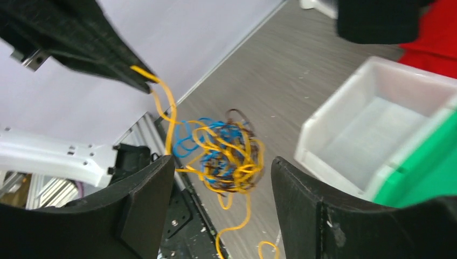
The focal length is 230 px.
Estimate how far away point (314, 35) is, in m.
0.523
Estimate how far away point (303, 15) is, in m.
0.577
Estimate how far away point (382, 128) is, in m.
0.348
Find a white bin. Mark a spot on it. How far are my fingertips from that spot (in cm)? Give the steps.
Where the fingertips would meet: pixel (220, 160), depth ≈ 14.9 cm
White bin: pixel (389, 106), depth ≈ 35.8 cm
Ahead = object depth - fingertip depth = 35.8 - 14.9 = 20.9 cm
Right of the fingertips ≈ 25.7 cm
Down from the fingertips ≈ -5.8 cm
Total distance = √(ahead² + right² + down²) = √(20.9² + 25.7² + (-5.8)²) = 33.6 cm
